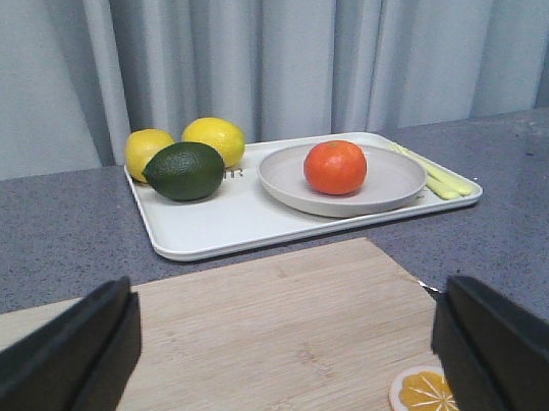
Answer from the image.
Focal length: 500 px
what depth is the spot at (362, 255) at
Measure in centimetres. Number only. 43.5
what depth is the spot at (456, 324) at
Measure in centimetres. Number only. 10.8
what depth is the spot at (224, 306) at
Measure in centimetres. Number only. 36.8
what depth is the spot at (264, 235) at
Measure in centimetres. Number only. 49.0
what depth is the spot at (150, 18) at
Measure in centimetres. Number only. 62.0
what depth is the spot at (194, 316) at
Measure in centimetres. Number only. 35.7
